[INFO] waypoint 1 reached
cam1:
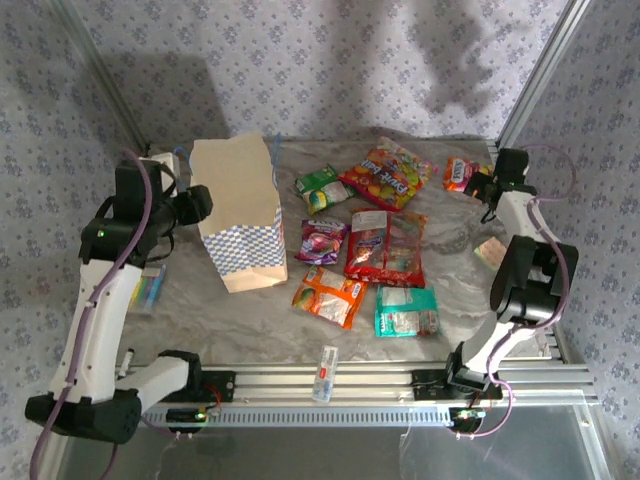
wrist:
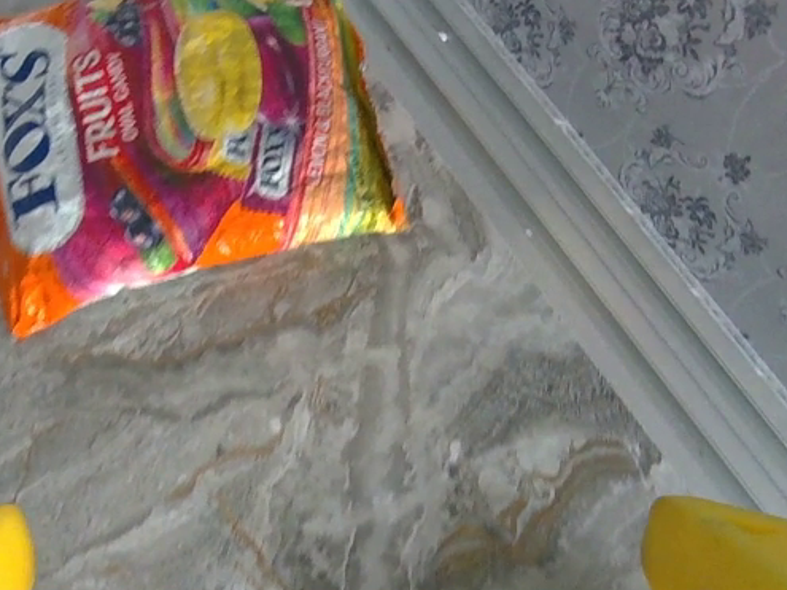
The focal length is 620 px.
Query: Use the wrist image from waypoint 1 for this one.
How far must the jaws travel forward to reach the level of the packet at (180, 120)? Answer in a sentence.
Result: Ignoring sideways offset, the packet at (180, 120) is ahead of the fingertips along the tool axis by 15.3 cm.
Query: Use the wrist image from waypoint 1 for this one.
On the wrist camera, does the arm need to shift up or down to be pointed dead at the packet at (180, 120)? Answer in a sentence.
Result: Seen from the hand camera, aiming at the packet at (180, 120) calls for a shift up.
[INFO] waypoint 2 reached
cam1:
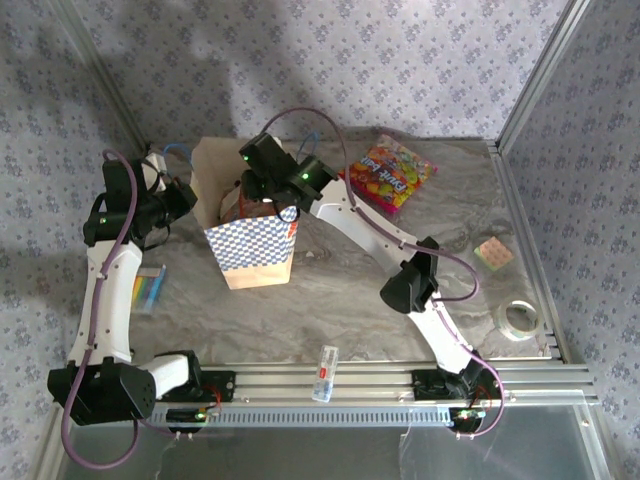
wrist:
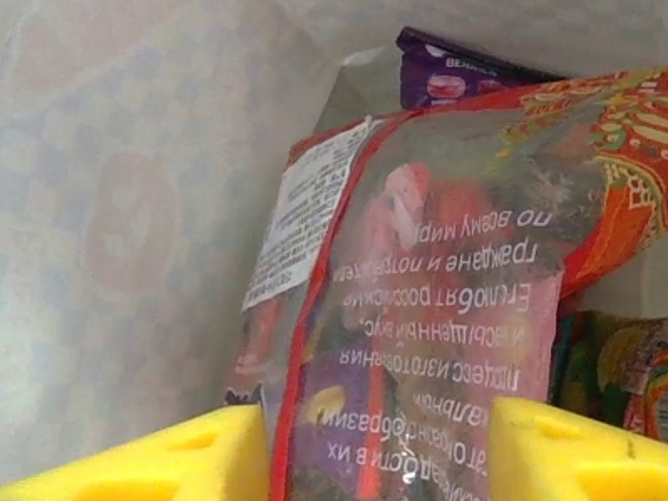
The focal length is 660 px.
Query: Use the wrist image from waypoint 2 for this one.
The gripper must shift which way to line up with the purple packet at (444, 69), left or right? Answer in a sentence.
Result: To grasp the purple packet at (444, 69), the jaws have to slide right.
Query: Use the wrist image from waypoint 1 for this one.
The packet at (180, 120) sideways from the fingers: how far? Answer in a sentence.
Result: Measured sideways from the fingers, the position of the packet at (180, 120) is 5.4 cm left.
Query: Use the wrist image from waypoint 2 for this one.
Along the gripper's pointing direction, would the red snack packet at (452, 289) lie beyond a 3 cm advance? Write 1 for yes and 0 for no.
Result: 1
